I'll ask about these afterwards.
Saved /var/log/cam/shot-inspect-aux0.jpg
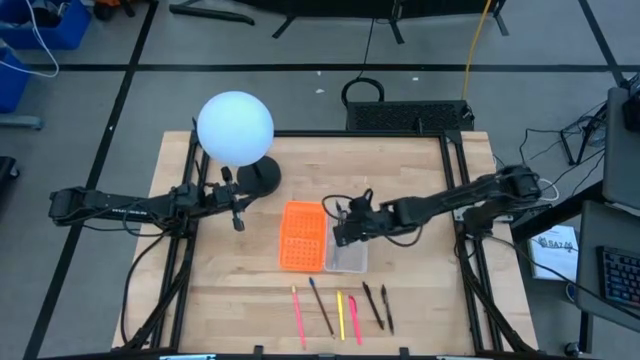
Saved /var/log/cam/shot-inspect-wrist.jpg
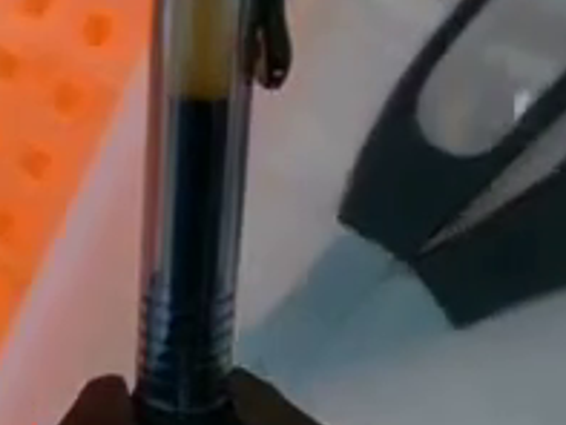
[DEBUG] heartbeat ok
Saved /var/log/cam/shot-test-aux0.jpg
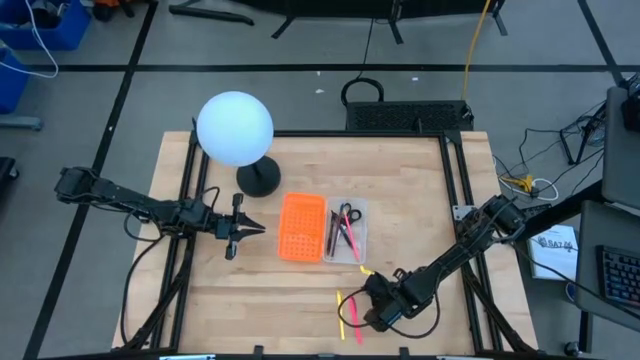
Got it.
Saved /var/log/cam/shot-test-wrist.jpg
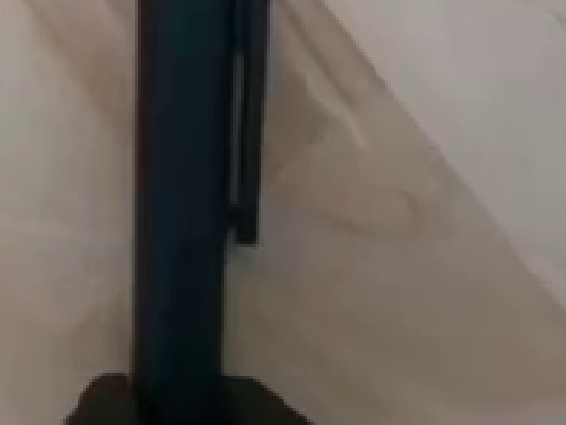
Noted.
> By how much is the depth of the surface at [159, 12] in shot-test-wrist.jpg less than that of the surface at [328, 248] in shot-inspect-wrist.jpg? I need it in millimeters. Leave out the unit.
88
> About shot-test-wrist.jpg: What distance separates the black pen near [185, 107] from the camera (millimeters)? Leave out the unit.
99
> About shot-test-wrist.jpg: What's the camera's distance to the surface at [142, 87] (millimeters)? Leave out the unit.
100
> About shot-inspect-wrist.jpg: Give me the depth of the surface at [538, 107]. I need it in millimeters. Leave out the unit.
173
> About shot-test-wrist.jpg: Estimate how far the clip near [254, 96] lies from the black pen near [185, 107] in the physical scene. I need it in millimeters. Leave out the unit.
7
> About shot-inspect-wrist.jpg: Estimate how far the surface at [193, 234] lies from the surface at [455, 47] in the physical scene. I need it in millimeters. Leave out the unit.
109
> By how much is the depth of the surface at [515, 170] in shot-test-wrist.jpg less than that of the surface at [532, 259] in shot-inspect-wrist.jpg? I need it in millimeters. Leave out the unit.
65
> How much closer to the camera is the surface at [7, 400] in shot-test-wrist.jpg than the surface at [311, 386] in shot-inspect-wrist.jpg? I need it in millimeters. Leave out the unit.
76
